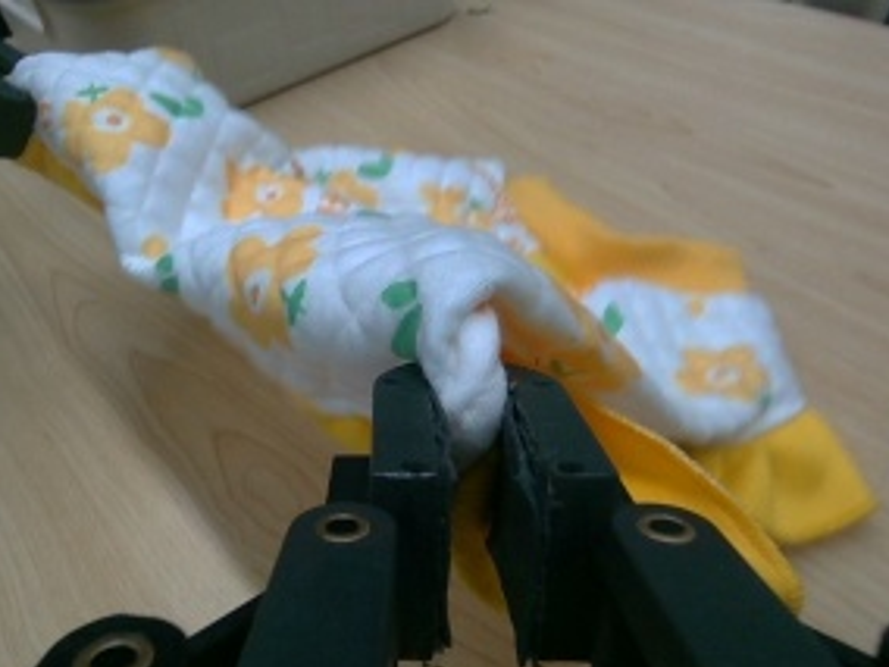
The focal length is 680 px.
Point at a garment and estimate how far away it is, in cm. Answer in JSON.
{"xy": [364, 258], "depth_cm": 11.8}
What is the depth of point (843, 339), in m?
0.244
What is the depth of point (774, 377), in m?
0.198
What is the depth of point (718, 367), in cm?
19.6
